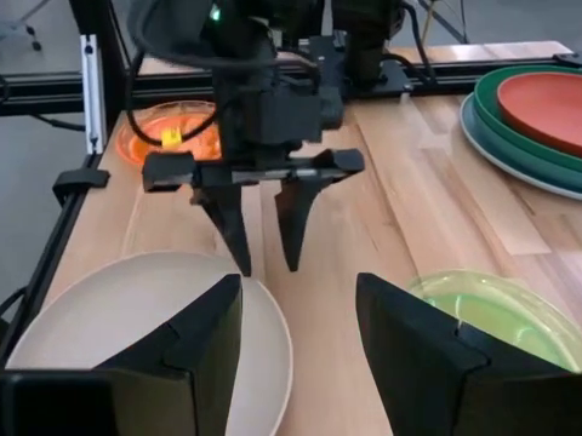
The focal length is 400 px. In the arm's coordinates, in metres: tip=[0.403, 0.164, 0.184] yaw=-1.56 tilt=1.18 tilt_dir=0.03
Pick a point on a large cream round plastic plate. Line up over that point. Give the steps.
Large cream round plastic plate: at (115, 307)
Spot straight below the gripper: below the image
Gap right in the image ≈ -0.145 m
Gap up in the image ≈ 0.124 m
Image right, in the arm's axes = (cos(yaw), sin(yaw)) = (cos(-1.56), sin(-1.56)) = (0.011, -1.000)
Image up, in the arm's axes = (-sin(yaw), cos(yaw)) = (1.000, 0.011)
Move = gap right · image right + gap up · image up = -0.145 · (0.011, -1.000) + 0.124 · (1.000, 0.011) = (0.122, 0.146) m
New position = tip + move = (0.403, 0.164) + (0.122, 0.146) = (0.525, 0.310) m
Length of the move = √(0.122² + 0.146²) = 0.190 m
Lined up to begin with (within 0.02 m)? 0.190 ≥ 0.02, so no
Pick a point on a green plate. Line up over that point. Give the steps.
Green plate: at (484, 300)
Spot straight below the gripper: below the image
Gap right in the image ≈ 0.162 m
Gap up in the image ≈ 0.126 m
Image right, in the arm's axes = (cos(yaw), sin(yaw)) = (cos(-1.56), sin(-1.56)) = (0.011, -1.000)
Image up, in the arm's axes = (-sin(yaw), cos(yaw)) = (1.000, 0.011)
Move = gap right · image right + gap up · image up = 0.162 · (0.011, -1.000) + 0.126 · (1.000, 0.011) = (0.128, -0.161) m
New position = tip + move = (0.403, 0.164) + (0.128, -0.161) = (0.531, 0.003) m
Length of the move = √(0.128² + (-0.161)²) = 0.206 m
Lined up to begin with (within 0.02 m)? 0.206 ≥ 0.02, so no
